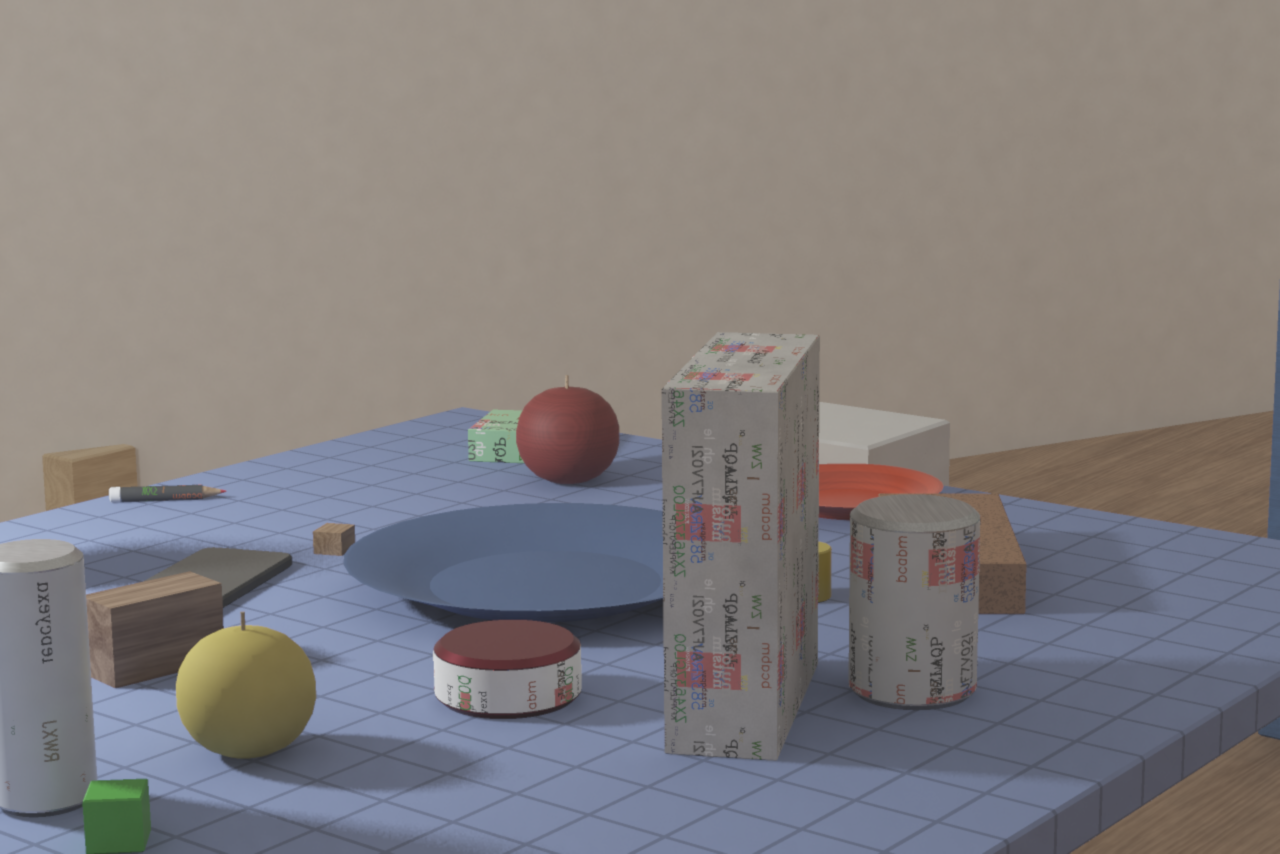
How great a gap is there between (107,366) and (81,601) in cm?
289.7

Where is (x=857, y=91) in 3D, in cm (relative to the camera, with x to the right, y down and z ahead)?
(42.7, -65.8, 467.2)

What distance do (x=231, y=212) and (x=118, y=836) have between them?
3013mm

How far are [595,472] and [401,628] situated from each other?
1.257ft

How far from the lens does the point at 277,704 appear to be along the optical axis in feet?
4.135

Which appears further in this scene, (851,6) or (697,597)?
(851,6)

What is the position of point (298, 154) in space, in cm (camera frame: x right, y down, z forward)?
(-59.1, -47.2, 412.5)

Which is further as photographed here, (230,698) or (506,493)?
(506,493)

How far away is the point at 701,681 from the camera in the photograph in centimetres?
127.5

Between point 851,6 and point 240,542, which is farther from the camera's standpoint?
point 851,6

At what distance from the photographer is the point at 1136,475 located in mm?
4796

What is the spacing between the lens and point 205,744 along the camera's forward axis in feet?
4.172

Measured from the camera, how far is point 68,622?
1.194 m

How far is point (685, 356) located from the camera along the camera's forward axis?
180.67 inches

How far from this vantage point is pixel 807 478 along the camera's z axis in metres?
1.359

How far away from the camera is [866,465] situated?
186.8 cm

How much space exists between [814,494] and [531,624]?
183 mm
